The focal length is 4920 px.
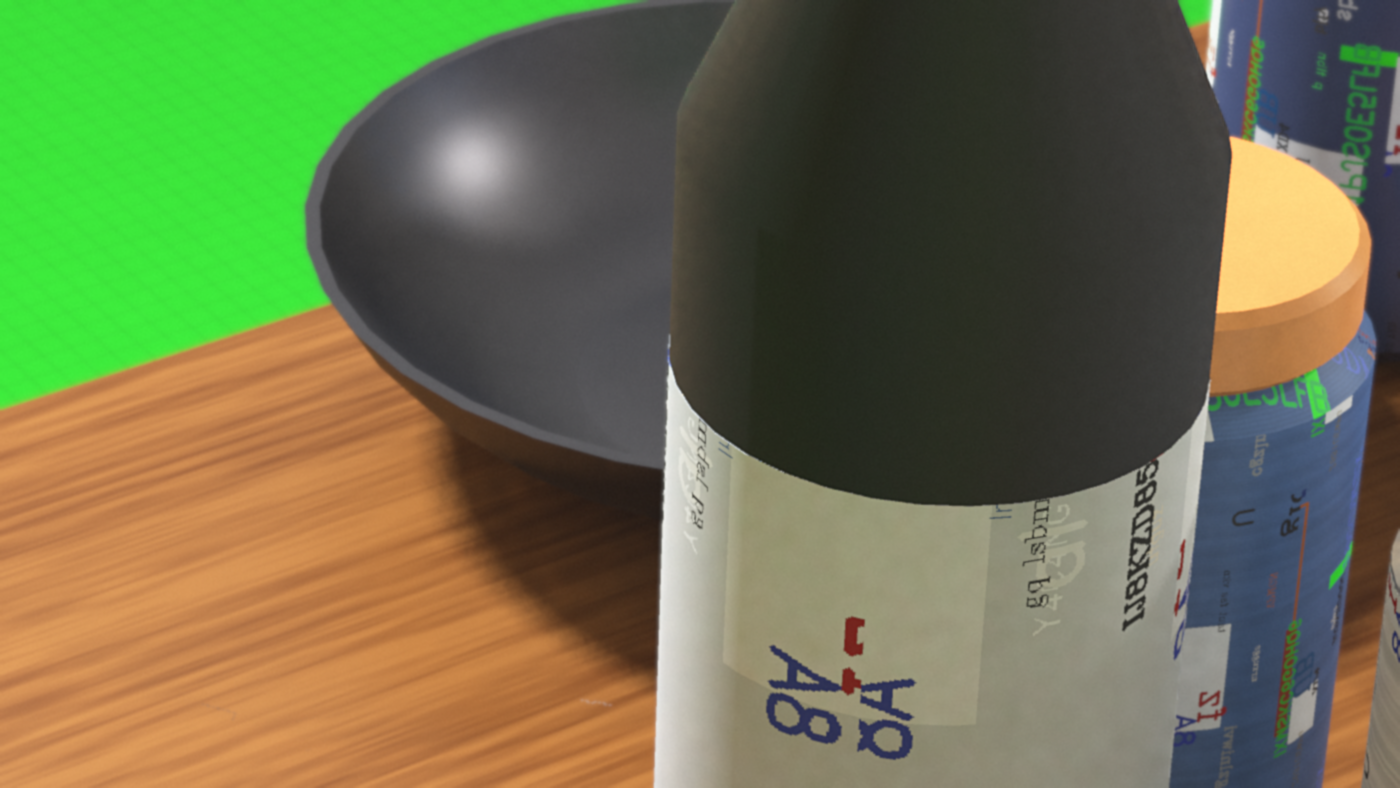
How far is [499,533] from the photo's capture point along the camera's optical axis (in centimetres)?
91.9

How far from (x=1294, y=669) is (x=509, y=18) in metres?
2.052

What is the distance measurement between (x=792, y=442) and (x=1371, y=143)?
1.028 ft

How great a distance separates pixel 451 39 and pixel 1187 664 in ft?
6.692

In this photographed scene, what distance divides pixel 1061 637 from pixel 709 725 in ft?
0.180

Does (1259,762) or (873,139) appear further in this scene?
(1259,762)

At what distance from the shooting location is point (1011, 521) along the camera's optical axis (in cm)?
66.2

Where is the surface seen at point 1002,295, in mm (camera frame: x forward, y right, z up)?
(642, 39, 13)

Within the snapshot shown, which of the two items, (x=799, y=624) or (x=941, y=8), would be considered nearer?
(x=941, y=8)

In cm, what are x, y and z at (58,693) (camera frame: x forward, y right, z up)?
(87.2, -11.4, -5.3)

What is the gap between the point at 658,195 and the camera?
39.54 inches

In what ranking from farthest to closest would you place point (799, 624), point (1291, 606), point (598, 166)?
1. point (598, 166)
2. point (1291, 606)
3. point (799, 624)

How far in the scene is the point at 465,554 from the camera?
2.995 feet

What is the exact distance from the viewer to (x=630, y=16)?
39.79 inches

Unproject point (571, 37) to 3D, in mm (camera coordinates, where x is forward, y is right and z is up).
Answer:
(1006, -26, 73)

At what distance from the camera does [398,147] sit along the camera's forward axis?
0.974 metres

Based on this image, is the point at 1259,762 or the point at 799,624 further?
the point at 1259,762

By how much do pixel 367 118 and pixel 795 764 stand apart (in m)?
0.310

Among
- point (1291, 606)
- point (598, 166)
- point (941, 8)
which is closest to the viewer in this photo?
point (941, 8)

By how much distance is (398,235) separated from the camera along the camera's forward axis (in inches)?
37.93

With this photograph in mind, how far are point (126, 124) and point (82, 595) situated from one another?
1812 mm

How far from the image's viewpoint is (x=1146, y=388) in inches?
26.05

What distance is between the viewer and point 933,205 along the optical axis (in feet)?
2.096
